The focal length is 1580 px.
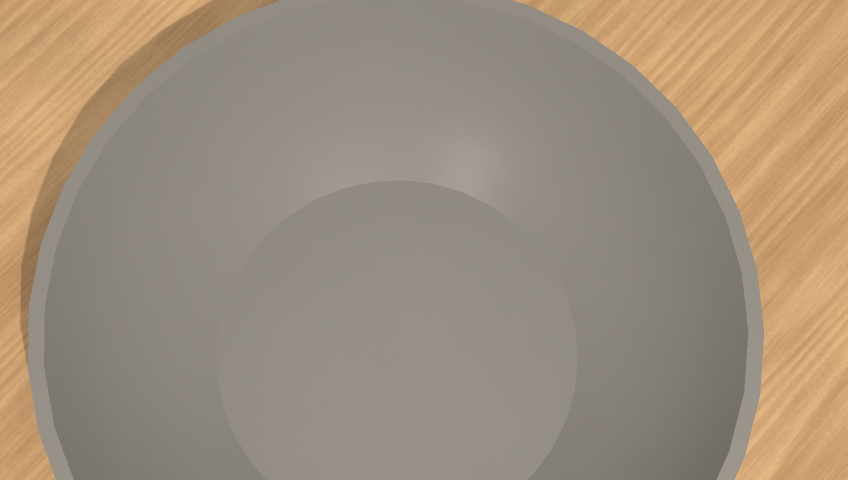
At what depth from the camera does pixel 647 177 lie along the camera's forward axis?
0.317 metres

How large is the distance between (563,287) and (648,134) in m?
0.039

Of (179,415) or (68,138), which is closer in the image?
(179,415)

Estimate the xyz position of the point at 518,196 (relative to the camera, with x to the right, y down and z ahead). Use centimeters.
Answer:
(2.0, -0.9, 33.4)

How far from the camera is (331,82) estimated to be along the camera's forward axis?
327 mm

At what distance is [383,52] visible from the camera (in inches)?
12.79

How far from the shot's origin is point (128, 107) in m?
0.308

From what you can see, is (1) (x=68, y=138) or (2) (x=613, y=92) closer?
(2) (x=613, y=92)

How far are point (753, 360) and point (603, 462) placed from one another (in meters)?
0.039

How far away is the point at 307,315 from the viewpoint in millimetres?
329

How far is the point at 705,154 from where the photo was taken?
1.008ft

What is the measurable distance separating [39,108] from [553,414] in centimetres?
13.0

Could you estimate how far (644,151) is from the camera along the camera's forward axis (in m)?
0.316

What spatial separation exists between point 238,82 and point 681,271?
97 millimetres

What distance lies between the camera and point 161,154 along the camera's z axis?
1.040 ft

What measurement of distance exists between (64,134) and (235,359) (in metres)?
0.064

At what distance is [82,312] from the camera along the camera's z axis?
0.306m

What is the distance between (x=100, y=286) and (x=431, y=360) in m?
0.069

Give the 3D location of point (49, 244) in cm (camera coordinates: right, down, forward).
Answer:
(-7.1, 0.1, 30.0)

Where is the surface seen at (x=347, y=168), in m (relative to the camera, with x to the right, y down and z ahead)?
(-0.016, -0.015, 0.336)
